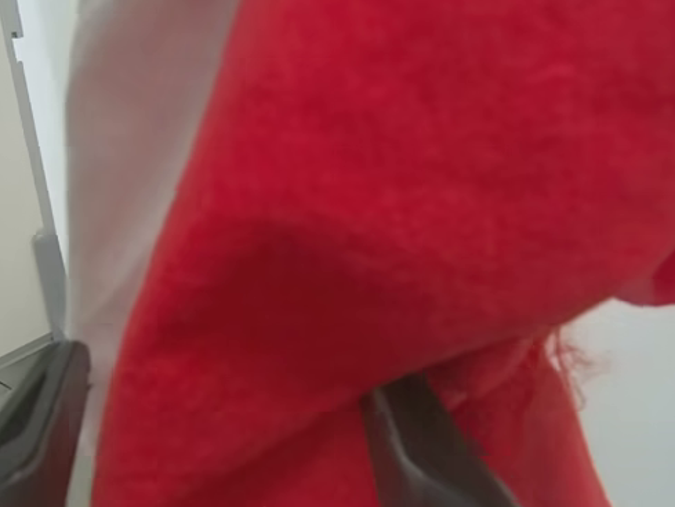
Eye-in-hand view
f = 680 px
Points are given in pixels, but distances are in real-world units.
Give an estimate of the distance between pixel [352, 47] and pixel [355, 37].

about 0.1 centimetres

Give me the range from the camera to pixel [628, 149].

about 9.1 centimetres

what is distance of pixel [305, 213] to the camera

about 8.8 centimetres

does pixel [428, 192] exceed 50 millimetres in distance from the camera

yes

